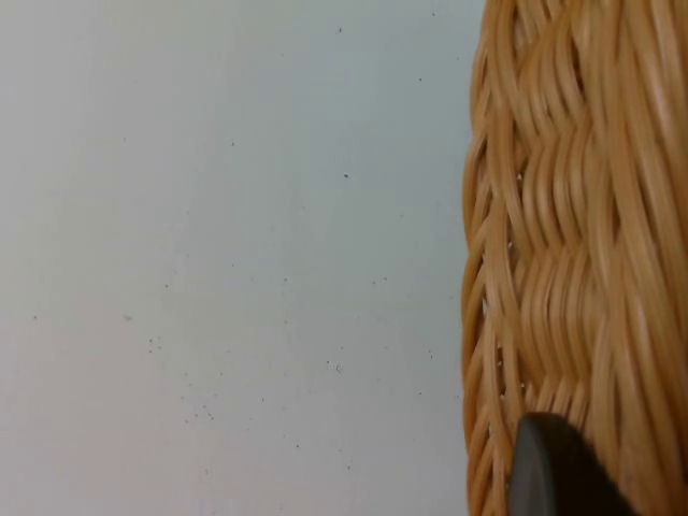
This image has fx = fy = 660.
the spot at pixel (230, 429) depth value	25 cm
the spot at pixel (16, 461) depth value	23 cm
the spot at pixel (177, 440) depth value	25 cm
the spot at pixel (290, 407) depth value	25 cm
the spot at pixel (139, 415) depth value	25 cm
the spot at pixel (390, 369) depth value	25 cm
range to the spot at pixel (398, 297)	25 cm
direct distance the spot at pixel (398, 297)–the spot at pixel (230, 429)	8 cm
